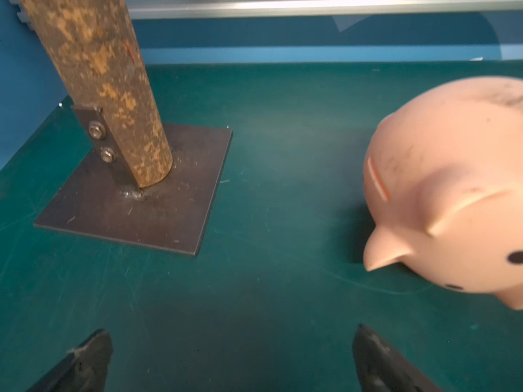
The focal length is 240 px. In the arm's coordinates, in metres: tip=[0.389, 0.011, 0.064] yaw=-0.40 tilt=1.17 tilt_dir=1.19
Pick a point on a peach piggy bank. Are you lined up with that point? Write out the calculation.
Peach piggy bank: pixel (471, 165)
Where the gripper would land if lowered straight down: (234, 347)
Offset right in the image ≈ 0.103 m
Offset up in the image ≈ 0.049 m
Image right, in the arm's axes = (cos(yaw), sin(yaw)) = (cos(-0.40), sin(-0.40)) = (0.921, -0.389)
Image up, in the arm's axes = (-sin(yaw), cos(yaw)) = (0.389, 0.921)
Move = offset right × image right + offset up × image up = 0.103 × (0.921, -0.389) + 0.049 × (0.389, 0.921) = (0.114, 0.005) m
Target = tip + move = (0.389, 0.011) + (0.114, 0.005) = (0.503, 0.016) m
Length of the move = √(0.114² + 0.005²) = 0.114 m
Lined up (within 0.02 m)? 0.114 ≥ 0.02, so no
